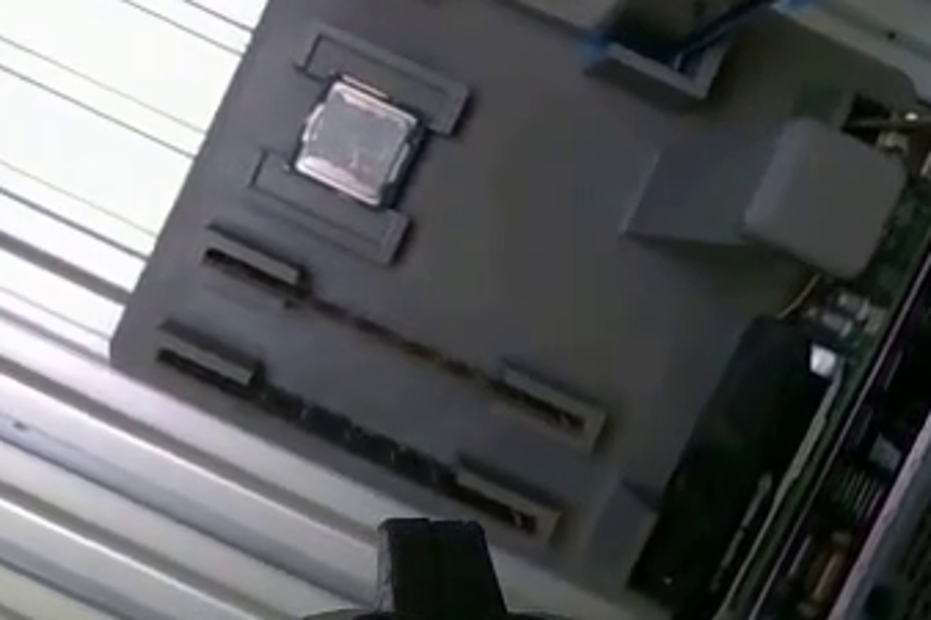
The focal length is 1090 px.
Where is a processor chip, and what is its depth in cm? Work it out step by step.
Position in the image: (356, 150)
Edges: (307, 118), (407, 165)
Span in pixels = √((407 - 307)² + (165 - 118)²) = 110 px
Real span ≈ 3.6 cm
Depth = focal length × real span / span in pixels = 1090 × 3.6 / 110 = 35.7 cm
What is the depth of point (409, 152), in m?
0.36
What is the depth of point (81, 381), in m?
0.38
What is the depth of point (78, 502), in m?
0.38
